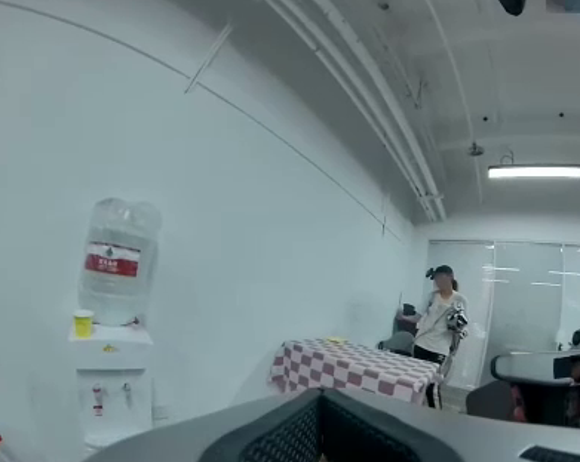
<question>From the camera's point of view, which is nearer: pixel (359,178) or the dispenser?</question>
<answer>The dispenser</answer>
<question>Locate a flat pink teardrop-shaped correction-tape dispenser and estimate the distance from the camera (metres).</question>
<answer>Flat pink teardrop-shaped correction-tape dispenser not found</answer>
